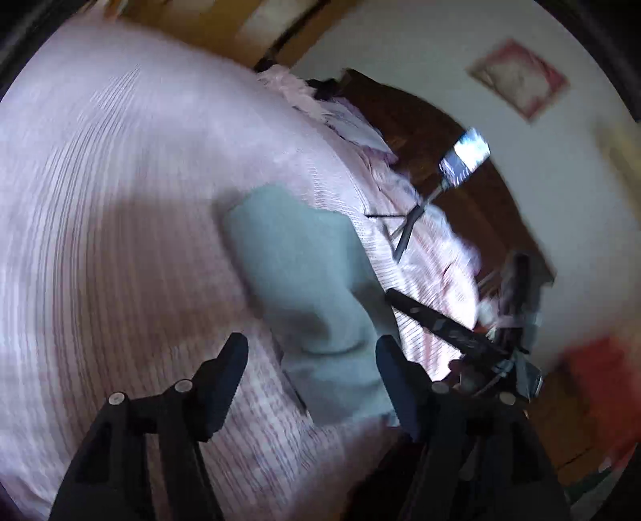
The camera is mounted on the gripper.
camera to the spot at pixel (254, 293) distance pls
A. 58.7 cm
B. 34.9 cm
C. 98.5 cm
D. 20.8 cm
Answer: D. 20.8 cm
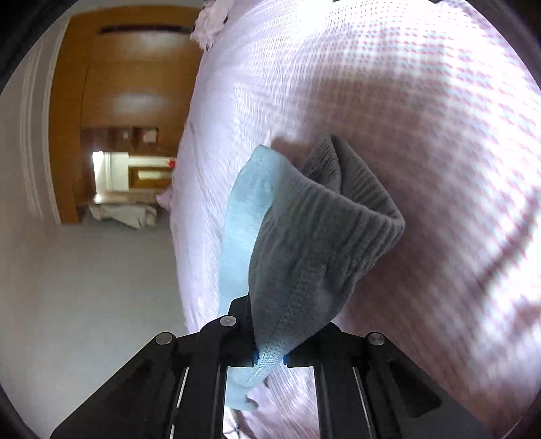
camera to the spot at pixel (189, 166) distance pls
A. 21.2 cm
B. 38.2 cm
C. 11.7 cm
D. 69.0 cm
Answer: D. 69.0 cm
